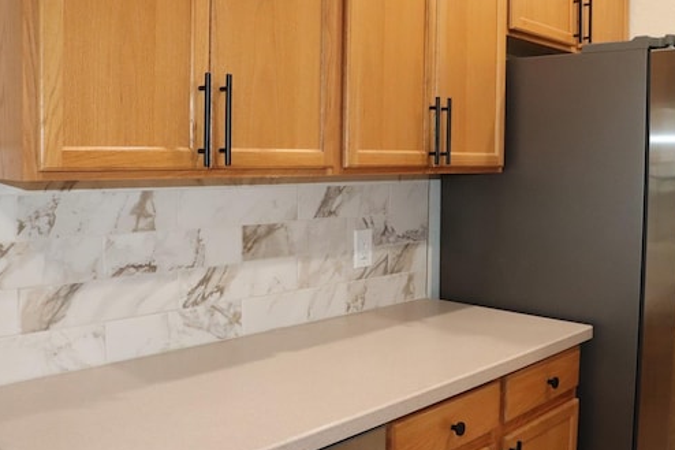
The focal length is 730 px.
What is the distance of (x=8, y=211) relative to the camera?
1539mm

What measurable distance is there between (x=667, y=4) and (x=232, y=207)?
1.88 m

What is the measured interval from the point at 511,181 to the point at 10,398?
1536 mm

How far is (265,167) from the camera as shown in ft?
5.27

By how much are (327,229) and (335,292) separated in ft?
0.64

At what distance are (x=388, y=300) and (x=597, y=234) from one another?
2.30 feet

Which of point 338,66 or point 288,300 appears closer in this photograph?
point 338,66

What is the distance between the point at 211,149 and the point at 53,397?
1.91 ft

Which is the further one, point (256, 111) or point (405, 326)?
point (405, 326)

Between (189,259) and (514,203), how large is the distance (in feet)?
3.43

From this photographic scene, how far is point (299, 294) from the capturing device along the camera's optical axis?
2.13 m

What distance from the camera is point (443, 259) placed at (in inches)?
99.9

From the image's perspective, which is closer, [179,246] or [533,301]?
[179,246]

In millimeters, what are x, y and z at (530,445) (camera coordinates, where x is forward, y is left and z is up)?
(1934, -510, -580)

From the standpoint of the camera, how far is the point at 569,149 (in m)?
2.17

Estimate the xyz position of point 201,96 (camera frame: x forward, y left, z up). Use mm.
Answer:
(1479, 274, 259)

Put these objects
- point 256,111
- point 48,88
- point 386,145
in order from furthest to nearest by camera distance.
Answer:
point 386,145 > point 256,111 > point 48,88

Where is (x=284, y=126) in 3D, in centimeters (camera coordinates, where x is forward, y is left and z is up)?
(165, 12, 22)

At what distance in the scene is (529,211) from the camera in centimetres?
227

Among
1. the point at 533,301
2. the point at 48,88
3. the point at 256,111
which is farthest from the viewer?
the point at 533,301

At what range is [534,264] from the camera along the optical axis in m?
2.27

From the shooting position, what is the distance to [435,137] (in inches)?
79.6

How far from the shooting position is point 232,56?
1524 millimetres
